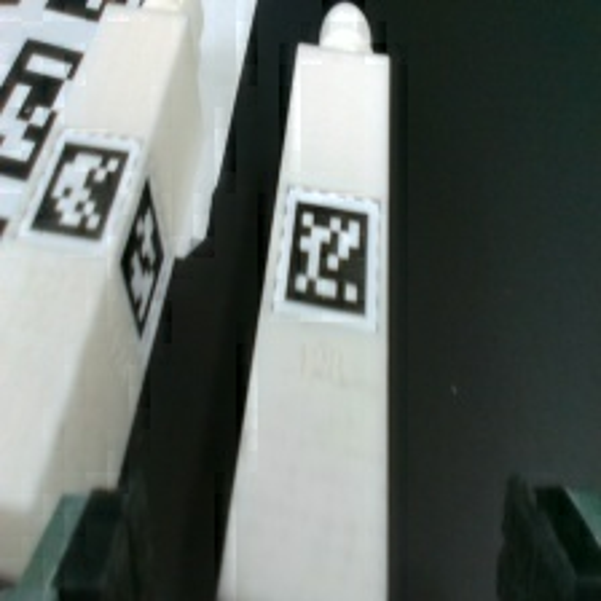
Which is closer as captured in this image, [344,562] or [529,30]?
[344,562]

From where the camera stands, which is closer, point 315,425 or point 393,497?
point 315,425

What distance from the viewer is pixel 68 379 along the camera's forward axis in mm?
95

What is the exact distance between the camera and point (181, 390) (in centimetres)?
12.9

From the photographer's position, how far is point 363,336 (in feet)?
0.325

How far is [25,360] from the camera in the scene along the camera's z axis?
9.7cm

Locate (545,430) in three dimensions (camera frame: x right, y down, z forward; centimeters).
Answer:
(7.1, 2.2, 12.5)

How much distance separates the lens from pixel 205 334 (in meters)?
0.137

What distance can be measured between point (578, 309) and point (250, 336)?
0.358 ft

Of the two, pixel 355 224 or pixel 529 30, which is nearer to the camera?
pixel 355 224

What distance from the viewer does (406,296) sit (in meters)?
0.143

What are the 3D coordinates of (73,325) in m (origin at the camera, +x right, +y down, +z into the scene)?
(-0.055, 0.004, 0.100)

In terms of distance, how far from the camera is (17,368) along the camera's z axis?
0.096m

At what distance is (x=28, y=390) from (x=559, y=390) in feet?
0.472

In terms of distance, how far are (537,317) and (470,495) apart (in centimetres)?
4.7

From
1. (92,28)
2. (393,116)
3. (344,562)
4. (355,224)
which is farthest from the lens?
(92,28)

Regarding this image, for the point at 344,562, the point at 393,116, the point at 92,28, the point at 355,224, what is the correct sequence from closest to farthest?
the point at 344,562 < the point at 355,224 < the point at 393,116 < the point at 92,28

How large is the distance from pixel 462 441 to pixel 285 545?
0.065m

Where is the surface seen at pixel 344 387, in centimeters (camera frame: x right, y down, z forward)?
(0.9, 1.2, 9.4)

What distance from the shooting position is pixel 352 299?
0.103 meters

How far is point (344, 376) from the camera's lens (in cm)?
9.5

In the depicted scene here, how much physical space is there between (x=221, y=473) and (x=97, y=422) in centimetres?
3.3

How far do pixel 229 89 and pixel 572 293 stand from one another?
13.8 cm
